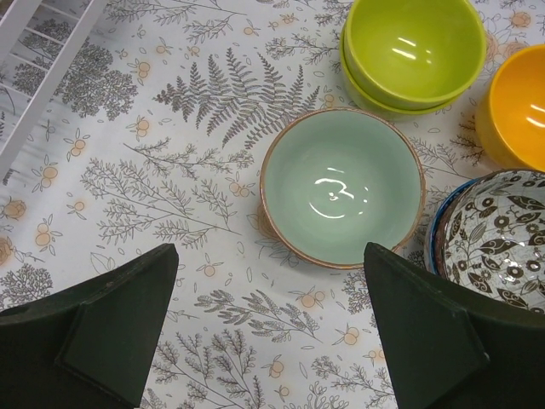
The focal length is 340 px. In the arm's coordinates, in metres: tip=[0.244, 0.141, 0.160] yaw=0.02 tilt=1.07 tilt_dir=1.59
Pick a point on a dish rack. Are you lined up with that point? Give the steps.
Dish rack: at (57, 66)
Spot straight below the gripper: (270, 263)
Gap right in the image ~ -0.170 m
Gap up in the image ~ 0.150 m
Image right, in the arm's axes = (cos(yaw), sin(yaw)) = (cos(0.02), sin(0.02)) = (1.000, 0.020)
Image up, in the arm's axes = (-sin(yaw), cos(yaw)) = (-0.020, 1.000)
Move = gap right * image right + gap up * image up = -0.170 * (1.000, 0.020) + 0.150 * (-0.020, 1.000) = (-0.173, 0.147) m
New position = tip + move = (0.244, 0.141) + (-0.173, 0.147) = (0.071, 0.288) m
Distance to move = sqrt((-0.173)**2 + 0.147**2) = 0.227 m
Lined up (within 0.02 m)? 0.227 >= 0.02, so no
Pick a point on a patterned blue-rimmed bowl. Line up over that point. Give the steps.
Patterned blue-rimmed bowl: at (430, 255)
Spot straight below the gripper: (270, 263)
Gap right in the image ~ 0.115 m
Gap up in the image ~ 0.005 m
Image right, in the arm's axes = (cos(yaw), sin(yaw)) = (cos(0.02), sin(0.02)) = (1.000, 0.020)
Image up, in the arm's axes = (-sin(yaw), cos(yaw)) = (-0.020, 1.000)
Move = gap right * image right + gap up * image up = 0.115 * (1.000, 0.020) + 0.005 * (-0.020, 1.000) = (0.115, 0.007) m
New position = tip + move = (0.244, 0.141) + (0.115, 0.007) = (0.359, 0.148) m
Distance to move = sqrt(0.115**2 + 0.007**2) = 0.115 m
Lined up before the move (within 0.02 m)? 0.115 >= 0.02, so no
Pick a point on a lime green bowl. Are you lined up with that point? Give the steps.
Lime green bowl: at (358, 95)
Spot straight below the gripper: (270, 263)
Gap right in the image ~ 0.072 m
Gap up in the image ~ 0.136 m
Image right, in the arm's axes = (cos(yaw), sin(yaw)) = (cos(0.02), sin(0.02)) = (1.000, 0.020)
Image up, in the arm's axes = (-sin(yaw), cos(yaw)) = (-0.020, 1.000)
Move = gap right * image right + gap up * image up = 0.072 * (1.000, 0.020) + 0.136 * (-0.020, 1.000) = (0.069, 0.137) m
New position = tip + move = (0.244, 0.141) + (0.069, 0.137) = (0.313, 0.278) m
Distance to move = sqrt(0.069**2 + 0.137**2) = 0.153 m
Lined up (within 0.02 m)? 0.153 >= 0.02, so no
